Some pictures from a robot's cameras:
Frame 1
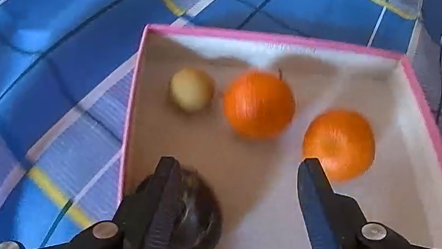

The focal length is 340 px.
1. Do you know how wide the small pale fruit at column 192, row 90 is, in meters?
Approximately 0.025 meters.
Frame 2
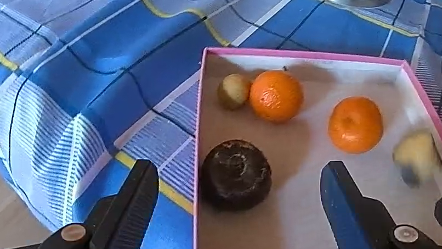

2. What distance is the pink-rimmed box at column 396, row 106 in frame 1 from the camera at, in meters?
Approximately 0.231 meters.
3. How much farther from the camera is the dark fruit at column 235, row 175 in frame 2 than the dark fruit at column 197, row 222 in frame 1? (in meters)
0.056 meters.
